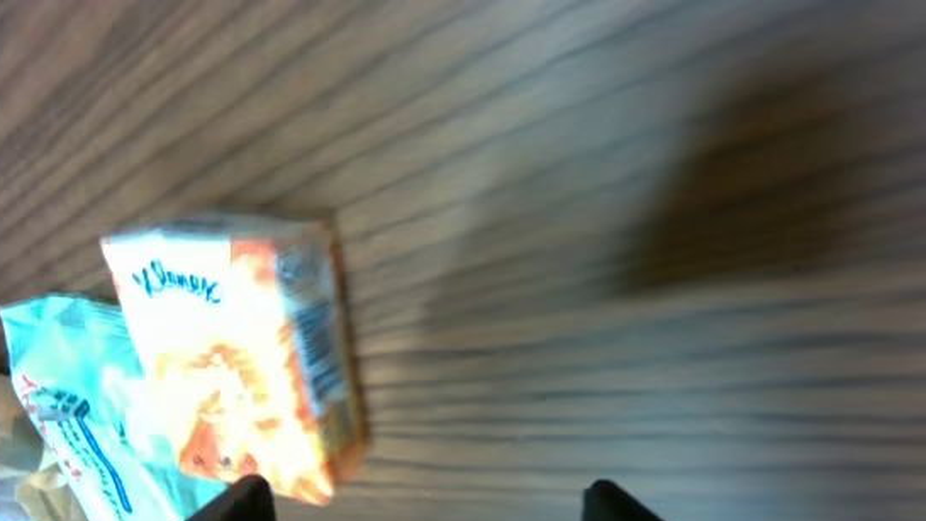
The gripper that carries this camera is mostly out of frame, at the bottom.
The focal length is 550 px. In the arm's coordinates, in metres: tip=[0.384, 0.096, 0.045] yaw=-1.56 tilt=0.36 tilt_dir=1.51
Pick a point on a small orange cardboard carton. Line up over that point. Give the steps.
Small orange cardboard carton: pixel (243, 367)
Going straight down, the gripper lands at: (504, 367)
Gap right in the picture ≈ -0.061 m
Gap up in the picture ≈ 0.001 m
Picture right, in the arm's axes = (cos(yaw), sin(yaw)) = (cos(-1.56), sin(-1.56)) = (0.011, -1.000)
Picture up, in the arm's axes = (-sin(yaw), cos(yaw)) = (1.000, 0.011)
Move = gap right × picture right + gap up × picture up = -0.061 × (0.011, -1.000) + 0.001 × (1.000, 0.011) = (0.000, 0.061) m
Goal = tip + move = (0.384, 0.096) + (0.000, 0.061) = (0.384, 0.157) m
Distance to move = √(0.000² + 0.061²) = 0.061 m
Lined up to begin with (within 0.02 m)? 0.061 ≥ 0.02, so no
